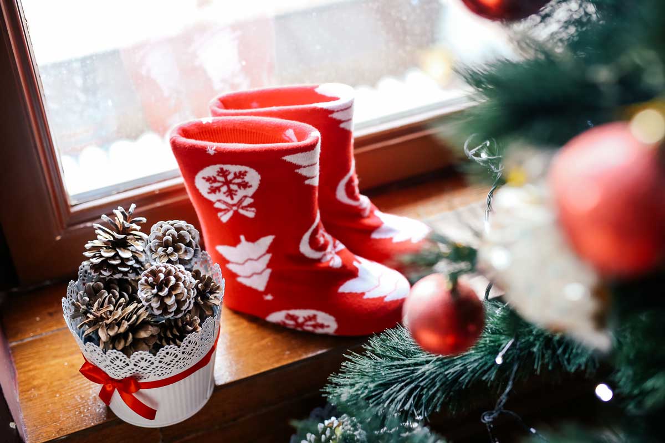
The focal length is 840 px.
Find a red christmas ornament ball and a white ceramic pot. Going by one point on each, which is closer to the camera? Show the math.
Red christmas ornament ball: at (443, 315), depth ≈ 58.3 cm
White ceramic pot: at (157, 364), depth ≈ 76.5 cm
Comparison: 58.3 < 76.5
Answer: red christmas ornament ball
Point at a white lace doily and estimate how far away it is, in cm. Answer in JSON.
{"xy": [142, 358], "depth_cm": 75.6}
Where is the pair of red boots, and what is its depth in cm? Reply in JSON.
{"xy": [292, 211], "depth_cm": 85.6}
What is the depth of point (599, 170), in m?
0.447
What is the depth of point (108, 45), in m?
0.971
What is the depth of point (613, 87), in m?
0.480
